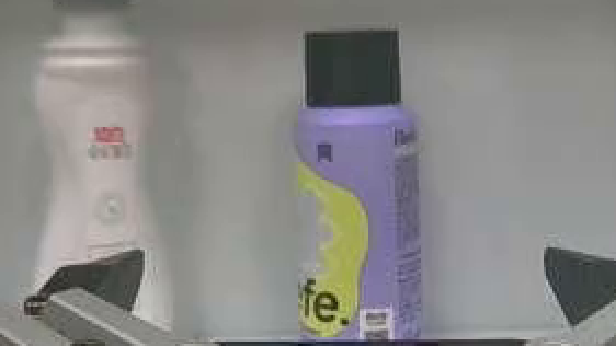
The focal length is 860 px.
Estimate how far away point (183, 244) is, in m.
0.36
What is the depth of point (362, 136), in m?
0.31
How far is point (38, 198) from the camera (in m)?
0.36
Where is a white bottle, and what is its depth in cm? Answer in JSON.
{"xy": [97, 152], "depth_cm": 31.0}
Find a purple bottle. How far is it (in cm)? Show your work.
Location: (358, 191)
Edges: (298, 186), (418, 183)
Size in pixels = √((418 - 298)² + (186 - 183)²) = 120 px
Physical size ≈ 4.5 cm
Distance = focal length · physical size / size in pixels = 860 · 4.5 / 120 = 32.2 cm
